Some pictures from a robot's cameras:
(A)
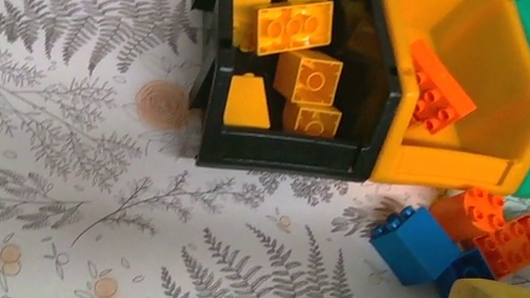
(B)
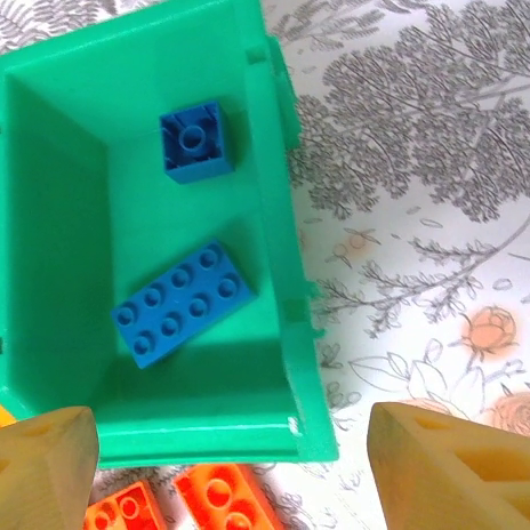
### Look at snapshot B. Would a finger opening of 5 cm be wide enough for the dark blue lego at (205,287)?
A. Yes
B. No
A. Yes

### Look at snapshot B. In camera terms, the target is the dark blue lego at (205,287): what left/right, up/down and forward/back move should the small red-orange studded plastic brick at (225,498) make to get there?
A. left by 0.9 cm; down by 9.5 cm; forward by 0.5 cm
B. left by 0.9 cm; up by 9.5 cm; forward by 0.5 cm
B. left by 0.9 cm; up by 9.5 cm; forward by 0.5 cm

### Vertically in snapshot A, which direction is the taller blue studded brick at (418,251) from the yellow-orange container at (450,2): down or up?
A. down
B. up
A. down

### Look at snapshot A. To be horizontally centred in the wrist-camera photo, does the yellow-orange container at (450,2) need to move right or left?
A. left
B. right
A. left

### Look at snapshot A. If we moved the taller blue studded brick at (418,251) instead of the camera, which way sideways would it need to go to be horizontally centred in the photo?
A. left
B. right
A. left

